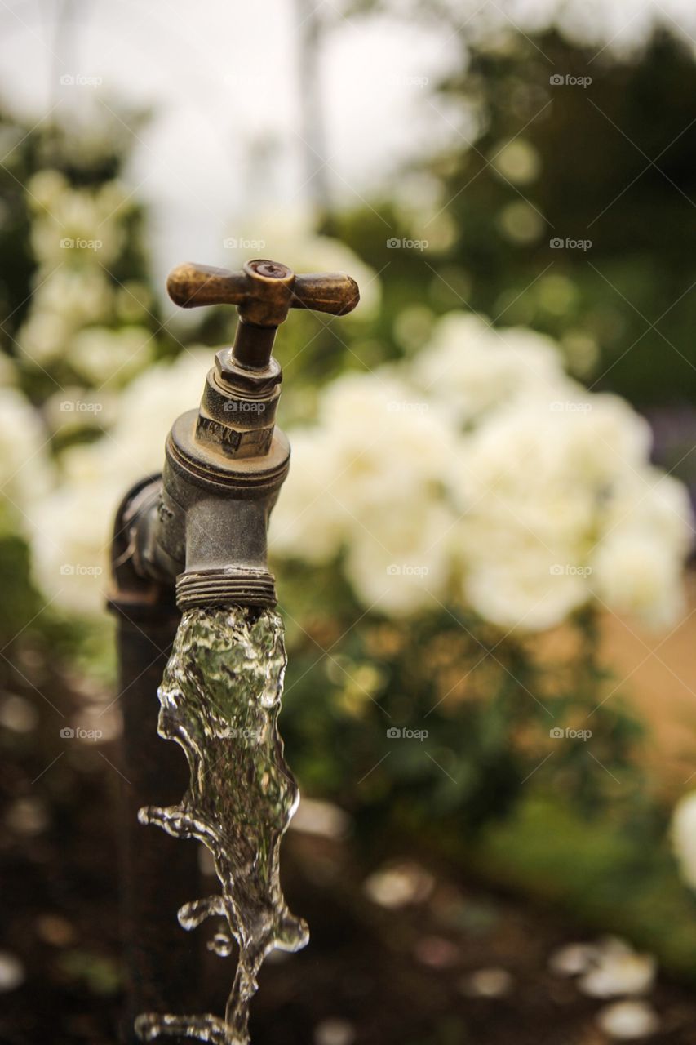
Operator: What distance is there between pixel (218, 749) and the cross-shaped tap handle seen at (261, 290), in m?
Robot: That's roughly 0.156 m.
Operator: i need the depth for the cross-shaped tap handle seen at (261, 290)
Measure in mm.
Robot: Estimated at 431 mm.
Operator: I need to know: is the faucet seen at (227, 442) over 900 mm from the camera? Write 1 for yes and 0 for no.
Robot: 0
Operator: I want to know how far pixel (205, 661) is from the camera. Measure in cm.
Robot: Its depth is about 46.6 cm.
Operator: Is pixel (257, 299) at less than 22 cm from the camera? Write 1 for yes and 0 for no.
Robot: 0
